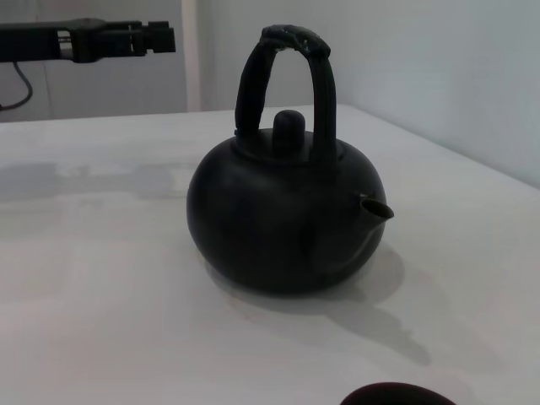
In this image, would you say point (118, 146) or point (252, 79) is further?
point (118, 146)

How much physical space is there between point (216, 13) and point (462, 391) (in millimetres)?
1086

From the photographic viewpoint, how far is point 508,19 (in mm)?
507

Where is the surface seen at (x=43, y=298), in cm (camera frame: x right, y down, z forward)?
(-14.5, 5.9, 32.2)

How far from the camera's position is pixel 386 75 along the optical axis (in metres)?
0.70

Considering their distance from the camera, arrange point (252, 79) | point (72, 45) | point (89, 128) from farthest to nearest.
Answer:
1. point (89, 128)
2. point (72, 45)
3. point (252, 79)

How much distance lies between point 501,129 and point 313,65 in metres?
0.34

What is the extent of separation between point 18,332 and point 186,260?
11.5cm

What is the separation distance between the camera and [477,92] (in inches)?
22.03

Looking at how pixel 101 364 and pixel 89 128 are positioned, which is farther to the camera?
pixel 89 128

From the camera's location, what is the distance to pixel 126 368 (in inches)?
10.55

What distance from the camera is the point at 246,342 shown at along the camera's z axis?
0.29 metres

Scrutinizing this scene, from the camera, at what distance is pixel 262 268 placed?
0.30 m

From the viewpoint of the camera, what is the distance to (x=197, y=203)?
1.034 ft

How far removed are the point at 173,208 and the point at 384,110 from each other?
0.39m

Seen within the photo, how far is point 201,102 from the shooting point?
1.41 meters

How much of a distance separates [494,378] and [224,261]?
0.16m

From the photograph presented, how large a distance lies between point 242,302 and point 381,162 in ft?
0.99

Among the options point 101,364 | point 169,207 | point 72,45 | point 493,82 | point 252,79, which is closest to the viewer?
point 101,364

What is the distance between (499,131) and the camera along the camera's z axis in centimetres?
54.6

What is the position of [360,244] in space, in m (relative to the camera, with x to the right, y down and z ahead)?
(0.044, 0.021, 0.265)

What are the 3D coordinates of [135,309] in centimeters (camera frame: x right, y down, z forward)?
(-8.6, 6.5, 31.4)

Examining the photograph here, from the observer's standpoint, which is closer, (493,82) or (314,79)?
(314,79)
